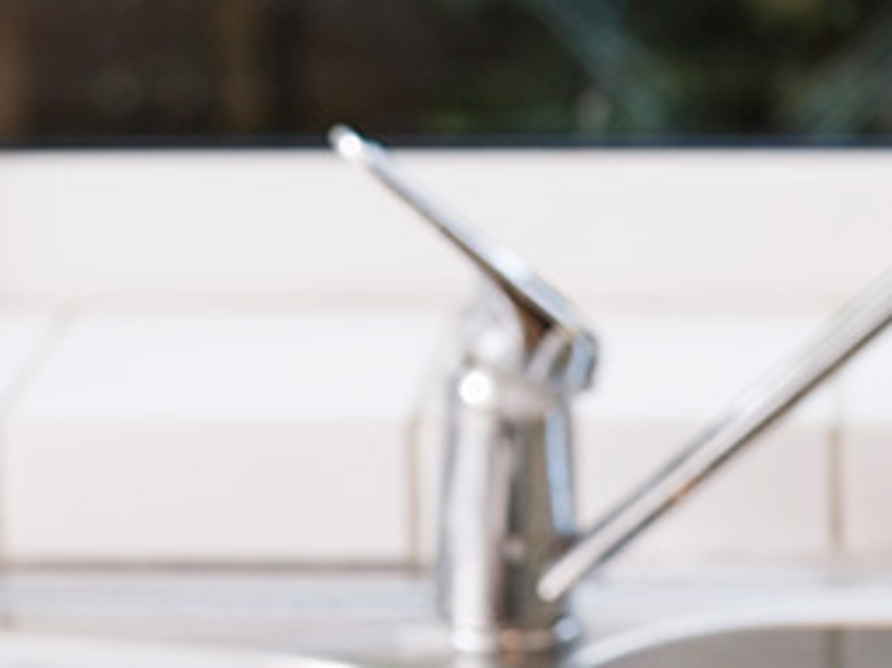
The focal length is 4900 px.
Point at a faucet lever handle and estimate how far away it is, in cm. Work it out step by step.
Location: (498, 267)
Edges: (334, 127), (589, 372)
Apparent size = √((589 − 334)² + (372 − 127)²) = 354 px
Actual size ≈ 11.7 cm
Depth = focal length × actual size ÷ apparent size = 4900 × 11.7 ÷ 354 = 161.9 cm
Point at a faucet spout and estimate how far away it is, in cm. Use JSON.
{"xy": [554, 358], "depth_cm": 162.5}
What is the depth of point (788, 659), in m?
1.67
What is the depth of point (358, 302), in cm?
189.4
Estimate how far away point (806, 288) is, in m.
1.88
